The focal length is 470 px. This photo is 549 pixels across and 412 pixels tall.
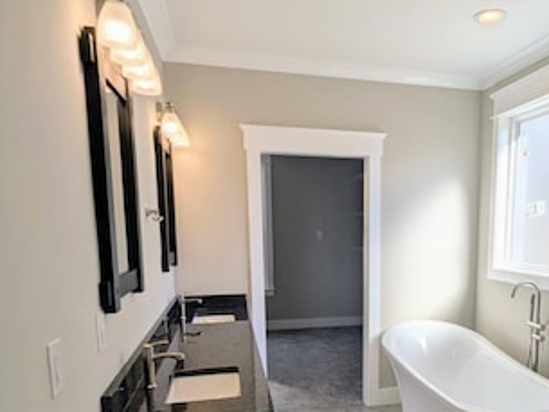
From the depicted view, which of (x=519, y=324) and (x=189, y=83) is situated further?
(x=189, y=83)

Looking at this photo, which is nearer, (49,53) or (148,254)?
(49,53)

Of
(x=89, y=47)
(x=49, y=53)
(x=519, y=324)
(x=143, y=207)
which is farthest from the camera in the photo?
(x=519, y=324)

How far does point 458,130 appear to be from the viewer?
12.4ft

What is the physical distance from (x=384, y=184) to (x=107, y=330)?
2.57m

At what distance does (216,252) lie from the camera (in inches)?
142

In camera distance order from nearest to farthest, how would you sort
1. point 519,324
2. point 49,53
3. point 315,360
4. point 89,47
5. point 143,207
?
point 49,53, point 89,47, point 143,207, point 519,324, point 315,360

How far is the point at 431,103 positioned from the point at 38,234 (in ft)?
10.8

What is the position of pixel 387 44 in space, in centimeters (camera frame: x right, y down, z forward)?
(78, -104, 324)

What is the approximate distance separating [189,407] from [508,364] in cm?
212

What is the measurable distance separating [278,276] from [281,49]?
389 cm

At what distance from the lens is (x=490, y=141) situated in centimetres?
362

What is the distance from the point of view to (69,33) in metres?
1.47

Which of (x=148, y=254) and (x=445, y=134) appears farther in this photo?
(x=445, y=134)

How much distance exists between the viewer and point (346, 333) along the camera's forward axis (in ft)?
20.5

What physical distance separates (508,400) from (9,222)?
279 centimetres

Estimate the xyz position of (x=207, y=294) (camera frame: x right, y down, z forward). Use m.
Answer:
(-0.47, 0.68, 3.60)

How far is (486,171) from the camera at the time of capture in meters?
3.64

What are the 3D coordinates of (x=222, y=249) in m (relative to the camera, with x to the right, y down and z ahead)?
(-0.35, 0.34, 3.61)

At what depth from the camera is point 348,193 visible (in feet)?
22.6

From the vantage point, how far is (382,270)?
365 centimetres

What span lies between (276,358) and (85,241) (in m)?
4.15

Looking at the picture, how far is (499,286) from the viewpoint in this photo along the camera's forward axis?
3.35 metres
